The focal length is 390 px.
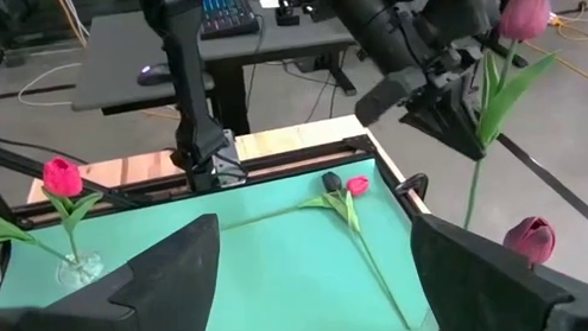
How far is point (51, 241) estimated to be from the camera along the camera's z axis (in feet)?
2.267

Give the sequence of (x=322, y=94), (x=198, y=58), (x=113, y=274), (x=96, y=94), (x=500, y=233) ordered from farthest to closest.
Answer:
(x=322, y=94) > (x=500, y=233) > (x=96, y=94) > (x=198, y=58) > (x=113, y=274)

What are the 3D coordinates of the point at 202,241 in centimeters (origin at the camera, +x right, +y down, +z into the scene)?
(-2.0, 1.7, 8.5)

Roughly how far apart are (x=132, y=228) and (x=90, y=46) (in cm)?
76.0

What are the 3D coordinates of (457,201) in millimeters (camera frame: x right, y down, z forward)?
(813, 177, 1925)

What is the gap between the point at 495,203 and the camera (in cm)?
192.3

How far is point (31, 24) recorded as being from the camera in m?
3.136

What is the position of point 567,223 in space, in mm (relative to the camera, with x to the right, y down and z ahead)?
(1287, 275, 1823)

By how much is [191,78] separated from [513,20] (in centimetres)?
43.3

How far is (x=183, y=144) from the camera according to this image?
694 millimetres

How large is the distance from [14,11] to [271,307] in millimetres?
3618

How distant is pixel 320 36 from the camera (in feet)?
3.423

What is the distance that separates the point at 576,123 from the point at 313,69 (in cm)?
176.5

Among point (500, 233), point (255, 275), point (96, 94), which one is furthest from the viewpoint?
point (500, 233)

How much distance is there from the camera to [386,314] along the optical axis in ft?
1.941

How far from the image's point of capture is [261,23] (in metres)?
1.093

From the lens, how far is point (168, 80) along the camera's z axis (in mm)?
1005

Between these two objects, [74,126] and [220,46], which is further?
[74,126]

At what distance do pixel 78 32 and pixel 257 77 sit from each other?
51.98 inches

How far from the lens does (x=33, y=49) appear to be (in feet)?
10.499

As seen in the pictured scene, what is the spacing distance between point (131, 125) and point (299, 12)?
5.543ft

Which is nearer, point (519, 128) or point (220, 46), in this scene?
point (220, 46)

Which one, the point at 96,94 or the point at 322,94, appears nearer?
the point at 96,94
